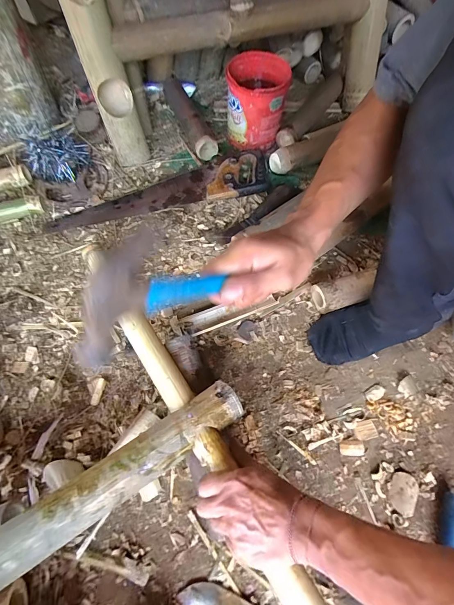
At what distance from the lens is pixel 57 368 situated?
519 mm

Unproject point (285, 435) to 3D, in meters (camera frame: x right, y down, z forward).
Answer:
(0.093, 0.210, 0.480)

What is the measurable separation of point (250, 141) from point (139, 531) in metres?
0.803

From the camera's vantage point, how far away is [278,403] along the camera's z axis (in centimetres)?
50.0

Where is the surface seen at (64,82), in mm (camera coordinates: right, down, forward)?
(-453, -613, 844)

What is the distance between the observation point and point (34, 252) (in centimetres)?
62.2

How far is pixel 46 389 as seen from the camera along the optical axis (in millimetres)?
503

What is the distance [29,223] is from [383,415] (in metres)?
0.781

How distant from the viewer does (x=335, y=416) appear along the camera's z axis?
49.0cm

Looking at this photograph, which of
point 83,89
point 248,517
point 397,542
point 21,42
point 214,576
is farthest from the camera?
point 83,89

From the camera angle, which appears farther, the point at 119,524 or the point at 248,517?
the point at 119,524

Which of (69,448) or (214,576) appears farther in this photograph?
(69,448)

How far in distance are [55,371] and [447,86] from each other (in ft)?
1.947

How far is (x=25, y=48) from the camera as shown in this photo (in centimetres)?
61.3

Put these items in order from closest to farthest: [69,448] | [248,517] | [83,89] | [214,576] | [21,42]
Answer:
[248,517]
[214,576]
[69,448]
[21,42]
[83,89]

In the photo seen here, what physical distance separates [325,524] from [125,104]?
800 millimetres

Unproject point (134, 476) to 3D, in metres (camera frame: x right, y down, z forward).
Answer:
(-0.107, 0.202, 0.352)

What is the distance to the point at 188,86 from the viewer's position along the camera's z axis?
853 mm

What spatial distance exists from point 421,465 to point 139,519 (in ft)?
1.404

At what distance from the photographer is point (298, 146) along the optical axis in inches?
27.70

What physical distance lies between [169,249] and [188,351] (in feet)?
0.817

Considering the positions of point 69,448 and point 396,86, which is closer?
point 396,86

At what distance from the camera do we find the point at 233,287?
0.264m
